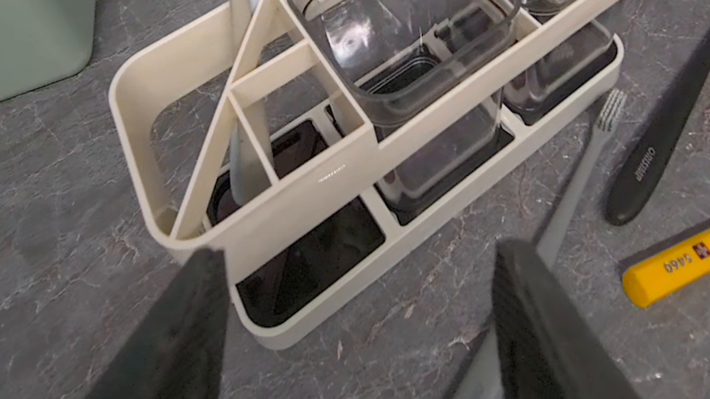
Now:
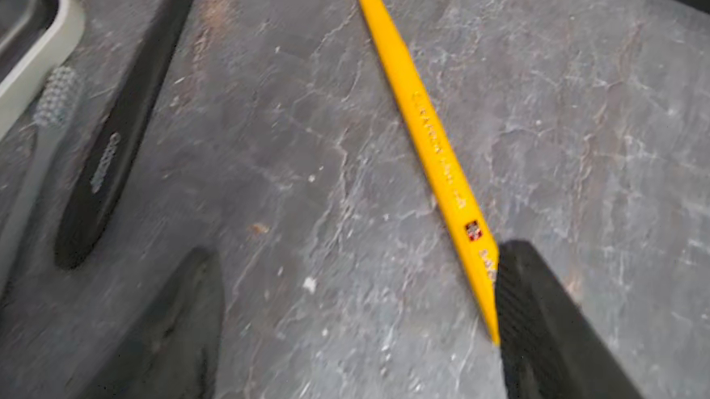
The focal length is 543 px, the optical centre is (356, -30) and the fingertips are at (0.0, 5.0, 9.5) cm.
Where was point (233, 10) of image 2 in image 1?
out of view
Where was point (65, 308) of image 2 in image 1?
[610, 251]
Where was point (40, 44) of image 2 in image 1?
[601, 74]
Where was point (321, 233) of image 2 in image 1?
out of view
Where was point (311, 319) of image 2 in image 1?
out of view
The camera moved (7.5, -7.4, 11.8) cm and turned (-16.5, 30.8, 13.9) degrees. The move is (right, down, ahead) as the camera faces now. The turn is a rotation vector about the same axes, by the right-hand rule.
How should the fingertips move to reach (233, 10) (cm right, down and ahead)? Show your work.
Match in image 1: out of view, so can't triangulate
Estimated depth ≈ 22.6 cm
Right of the camera ≈ -5.1 cm
Down from the camera ≈ 1.5 cm
Offset = (right, down, depth) - fingertips = (-5.1, 1.5, 22.6) - (0.0, 5.0, 9.5) = (-5.1, -3.5, 13.1) cm
Would closing now pinch that exact spot? no
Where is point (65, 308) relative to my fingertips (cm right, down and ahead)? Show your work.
Match in image 1: (610, 251)
Lens distortion: small
With the camera's turn undone = (610, 251) rotated by (16.5, -30.8, -13.9) degrees = (326, 31)
Parallax in y = 31 - 308 = -277 px
Pixels from centre = 31 - (-30) = 61 px
Depth = (focal length * move down - pixels from centre * move ahead) / parallax = (543 * (-7.4) - 61 * 11.8) / (-277) = (-4018.2 - 719.8) / (-277) = -4738 / (-277) = 17.1 cm
Right of the camera ≈ -9.2 cm
Down from the camera ≈ 10.0 cm
Offset = (right, down, depth) - fingertips = (-9.2, 10.0, 17.1) - (0.0, 5.0, 9.5) = (-9.2, 5.0, 7.6) cm
Would closing now pinch that exact spot? no
